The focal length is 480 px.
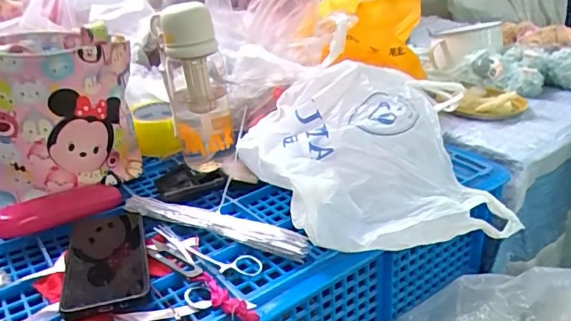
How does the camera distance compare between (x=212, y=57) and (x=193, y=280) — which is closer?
(x=193, y=280)

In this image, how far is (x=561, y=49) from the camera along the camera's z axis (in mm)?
928

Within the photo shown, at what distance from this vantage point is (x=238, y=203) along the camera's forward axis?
24.11 inches

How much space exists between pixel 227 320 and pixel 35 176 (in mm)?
317

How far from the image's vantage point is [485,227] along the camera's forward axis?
0.527m

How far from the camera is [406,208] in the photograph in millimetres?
508

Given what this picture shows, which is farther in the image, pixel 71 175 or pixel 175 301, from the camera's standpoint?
pixel 71 175

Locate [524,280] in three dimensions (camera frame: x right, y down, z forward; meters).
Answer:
(0.274, 0.138, 0.552)

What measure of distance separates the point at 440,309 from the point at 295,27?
0.440 m

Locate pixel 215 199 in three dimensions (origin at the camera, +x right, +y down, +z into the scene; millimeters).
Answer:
(-91, 51, 626)

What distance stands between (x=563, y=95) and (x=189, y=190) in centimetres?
70.1

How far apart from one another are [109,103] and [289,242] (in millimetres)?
297

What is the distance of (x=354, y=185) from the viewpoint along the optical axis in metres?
0.531

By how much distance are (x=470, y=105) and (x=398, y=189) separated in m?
0.355

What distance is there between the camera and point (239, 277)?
48.9 centimetres

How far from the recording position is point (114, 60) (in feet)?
1.975

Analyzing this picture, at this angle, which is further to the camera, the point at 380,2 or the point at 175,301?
the point at 380,2

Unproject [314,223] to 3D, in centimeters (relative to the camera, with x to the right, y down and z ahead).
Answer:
(2.9, 6.4, 48.4)

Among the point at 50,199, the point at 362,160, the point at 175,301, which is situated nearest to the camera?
the point at 175,301

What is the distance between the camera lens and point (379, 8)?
2.382 ft

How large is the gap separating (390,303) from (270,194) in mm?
204

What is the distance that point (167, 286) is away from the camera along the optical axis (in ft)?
1.572

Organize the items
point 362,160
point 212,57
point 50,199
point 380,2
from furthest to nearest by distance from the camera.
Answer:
1. point 380,2
2. point 212,57
3. point 50,199
4. point 362,160
